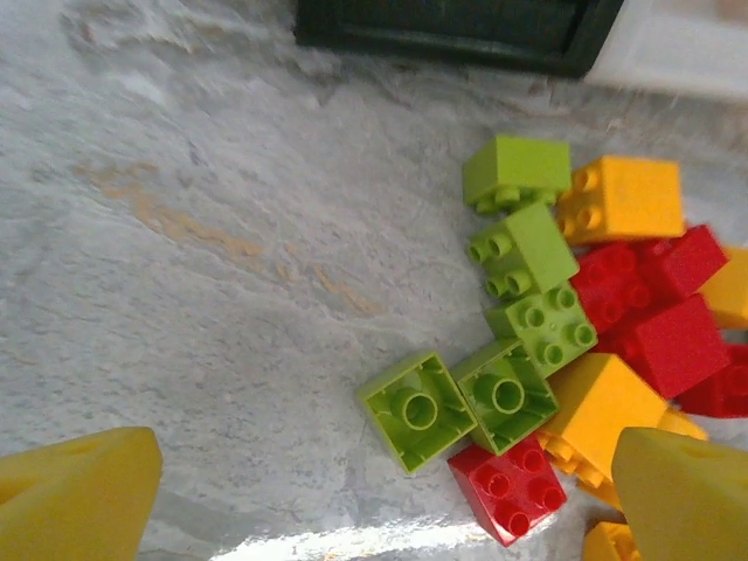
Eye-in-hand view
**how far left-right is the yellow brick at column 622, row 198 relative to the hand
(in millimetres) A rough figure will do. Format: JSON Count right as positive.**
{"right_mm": 95}

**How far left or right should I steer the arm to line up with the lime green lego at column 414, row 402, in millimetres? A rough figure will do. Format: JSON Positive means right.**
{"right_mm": 11}

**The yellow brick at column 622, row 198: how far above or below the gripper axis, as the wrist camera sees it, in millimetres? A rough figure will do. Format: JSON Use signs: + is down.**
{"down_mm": -23}

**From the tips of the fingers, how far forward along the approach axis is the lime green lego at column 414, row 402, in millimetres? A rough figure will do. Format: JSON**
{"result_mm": 67}

